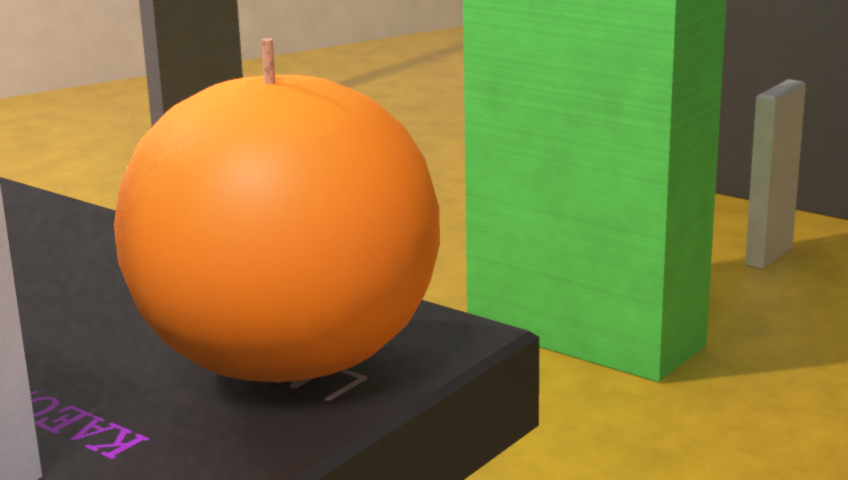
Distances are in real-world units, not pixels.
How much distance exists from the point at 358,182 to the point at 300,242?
0.062ft

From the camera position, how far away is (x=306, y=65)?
355.3 centimetres

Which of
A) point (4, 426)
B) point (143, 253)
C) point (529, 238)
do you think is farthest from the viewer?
point (529, 238)

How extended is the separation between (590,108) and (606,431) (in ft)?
1.369

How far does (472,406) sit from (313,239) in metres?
0.070

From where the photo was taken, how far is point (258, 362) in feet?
0.998

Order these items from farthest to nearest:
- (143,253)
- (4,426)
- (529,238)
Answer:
(529,238)
(143,253)
(4,426)

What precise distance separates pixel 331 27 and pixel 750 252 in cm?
180.7

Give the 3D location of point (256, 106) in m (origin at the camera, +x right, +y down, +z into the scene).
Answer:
(-0.037, -0.029, 0.302)

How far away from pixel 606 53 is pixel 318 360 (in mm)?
1483

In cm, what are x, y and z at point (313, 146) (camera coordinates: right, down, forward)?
(-2.4, -2.0, 29.5)

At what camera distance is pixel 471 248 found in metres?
1.983

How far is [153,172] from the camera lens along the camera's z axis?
301 mm

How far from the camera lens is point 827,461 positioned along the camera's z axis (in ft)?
5.425

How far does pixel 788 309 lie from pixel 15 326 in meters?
1.901

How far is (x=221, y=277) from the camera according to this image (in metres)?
0.292

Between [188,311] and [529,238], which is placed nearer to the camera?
[188,311]

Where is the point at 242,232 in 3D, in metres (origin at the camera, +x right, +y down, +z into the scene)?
(-0.038, -0.002, 0.289)

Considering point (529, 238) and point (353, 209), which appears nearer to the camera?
point (353, 209)

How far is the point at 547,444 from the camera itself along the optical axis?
1707 mm

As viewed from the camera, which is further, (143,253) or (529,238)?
(529,238)

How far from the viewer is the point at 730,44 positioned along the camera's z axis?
2.445 m

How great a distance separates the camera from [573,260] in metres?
1.876
